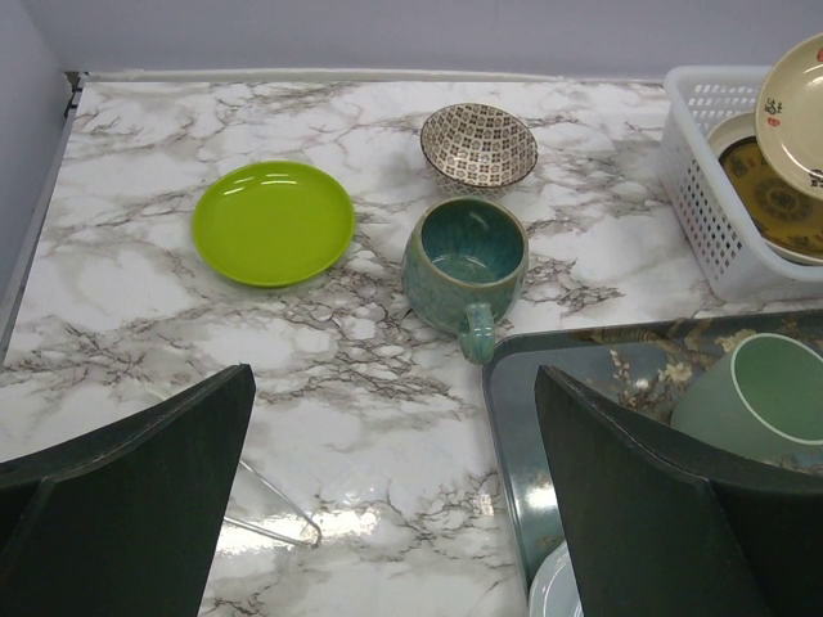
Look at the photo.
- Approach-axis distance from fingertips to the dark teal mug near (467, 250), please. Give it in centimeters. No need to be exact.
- 27 centimeters from the fingertips.
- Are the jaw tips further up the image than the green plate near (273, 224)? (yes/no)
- No.
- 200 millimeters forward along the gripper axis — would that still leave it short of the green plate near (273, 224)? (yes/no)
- yes
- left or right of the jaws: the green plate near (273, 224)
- Left, that's it.
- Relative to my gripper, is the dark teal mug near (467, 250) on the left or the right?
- Right, as far as I can tell.
